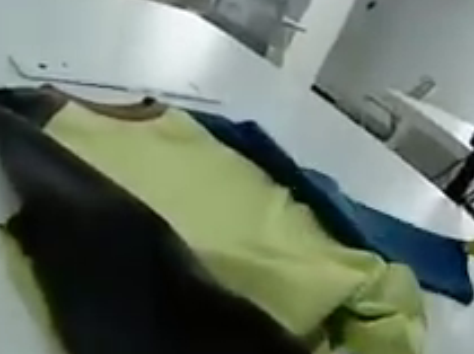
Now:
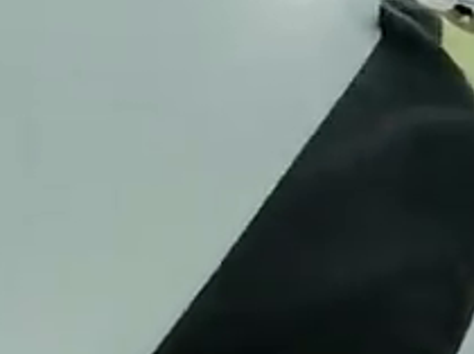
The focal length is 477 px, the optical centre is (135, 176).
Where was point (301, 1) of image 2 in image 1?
out of view
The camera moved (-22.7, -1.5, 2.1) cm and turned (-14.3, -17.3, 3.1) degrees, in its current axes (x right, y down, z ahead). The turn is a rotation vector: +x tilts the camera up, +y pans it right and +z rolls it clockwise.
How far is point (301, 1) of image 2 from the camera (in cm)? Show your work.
Same point in image 1: out of view, so can't triangulate
Estimated depth ~ 33.5 cm
